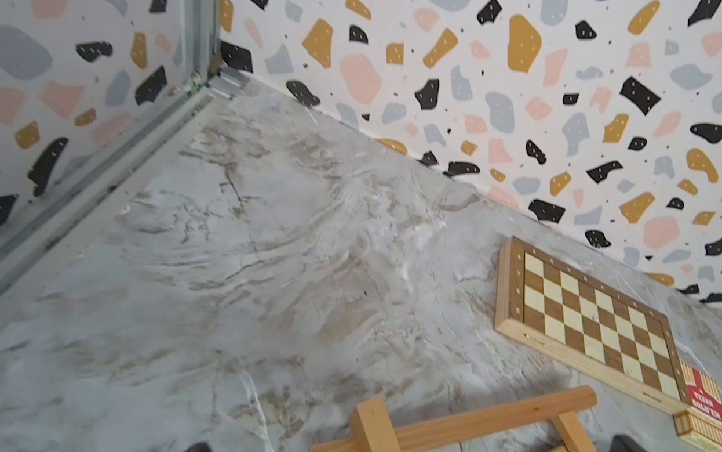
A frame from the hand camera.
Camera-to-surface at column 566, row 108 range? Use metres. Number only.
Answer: 0.475
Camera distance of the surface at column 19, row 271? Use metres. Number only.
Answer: 0.340
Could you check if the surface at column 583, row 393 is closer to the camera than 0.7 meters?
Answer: yes
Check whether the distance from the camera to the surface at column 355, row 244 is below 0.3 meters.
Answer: no
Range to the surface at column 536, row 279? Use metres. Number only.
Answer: 0.430
